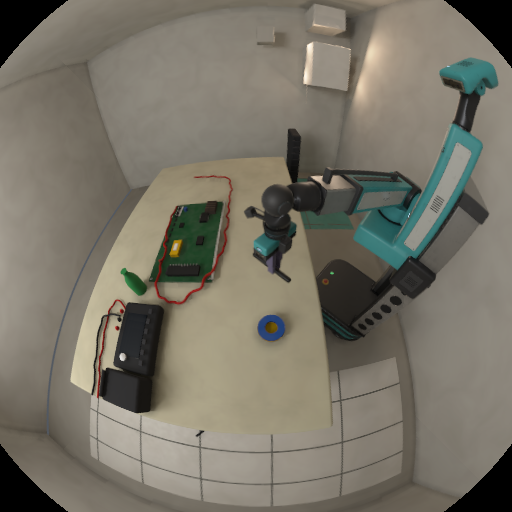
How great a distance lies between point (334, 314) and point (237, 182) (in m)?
1.144

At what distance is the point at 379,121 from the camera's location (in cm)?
129.7

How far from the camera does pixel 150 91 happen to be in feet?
5.380

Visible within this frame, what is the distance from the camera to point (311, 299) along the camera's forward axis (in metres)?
0.748

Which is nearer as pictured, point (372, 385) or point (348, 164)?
point (372, 385)

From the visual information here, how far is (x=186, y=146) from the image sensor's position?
2.427 metres

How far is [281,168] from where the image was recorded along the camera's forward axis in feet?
4.700

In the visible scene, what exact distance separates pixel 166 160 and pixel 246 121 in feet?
4.595

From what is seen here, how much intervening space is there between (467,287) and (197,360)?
1.493 meters

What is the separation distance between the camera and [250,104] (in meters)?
1.977

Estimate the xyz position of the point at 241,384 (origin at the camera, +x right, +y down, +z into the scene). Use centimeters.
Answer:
(-5.0, 44.5, 55.8)

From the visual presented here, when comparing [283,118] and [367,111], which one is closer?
[367,111]

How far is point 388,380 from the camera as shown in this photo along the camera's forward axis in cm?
102.1

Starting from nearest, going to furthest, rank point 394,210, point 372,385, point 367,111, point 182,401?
point 182,401 → point 394,210 → point 372,385 → point 367,111

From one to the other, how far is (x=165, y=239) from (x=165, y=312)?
1.414 feet

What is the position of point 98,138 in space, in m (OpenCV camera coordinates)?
(-2.414, -1.801, 1.822)

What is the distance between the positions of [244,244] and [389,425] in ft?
5.679

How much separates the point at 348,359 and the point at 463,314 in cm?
90.6

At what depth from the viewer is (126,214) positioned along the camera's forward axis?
7.973ft

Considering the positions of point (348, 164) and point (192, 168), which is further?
point (348, 164)

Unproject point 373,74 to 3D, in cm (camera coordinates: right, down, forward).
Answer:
(121.4, -187.5, 105.5)

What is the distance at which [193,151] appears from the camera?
2.506m

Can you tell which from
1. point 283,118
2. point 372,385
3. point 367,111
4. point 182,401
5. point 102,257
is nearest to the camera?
point 182,401
